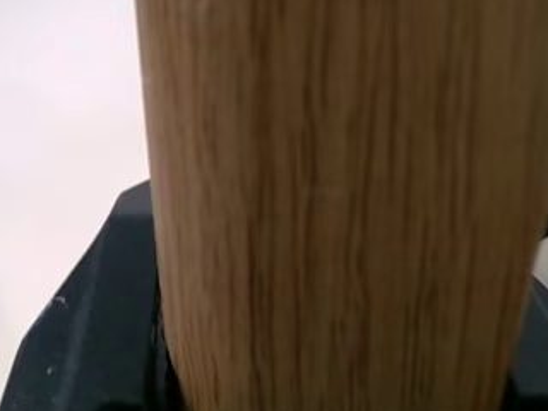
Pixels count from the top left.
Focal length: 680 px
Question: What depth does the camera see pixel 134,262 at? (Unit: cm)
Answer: approximately 6.8 centimetres

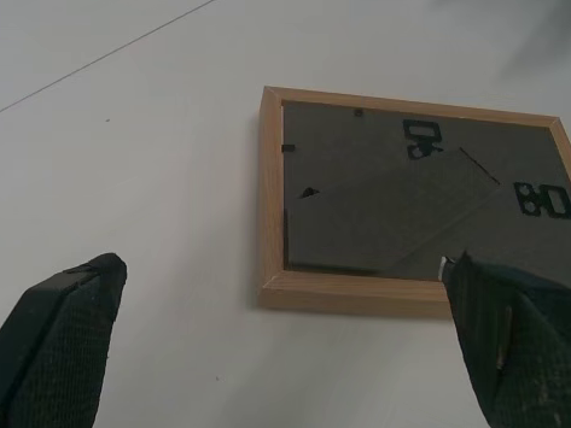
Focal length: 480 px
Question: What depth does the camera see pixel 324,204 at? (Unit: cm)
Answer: approximately 20.7 centimetres

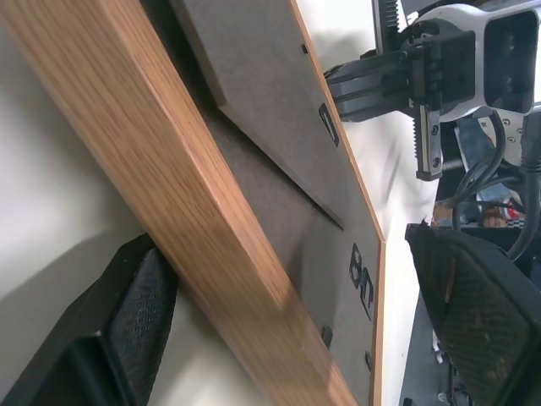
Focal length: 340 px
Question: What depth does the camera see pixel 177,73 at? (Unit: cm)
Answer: approximately 6.3 centimetres

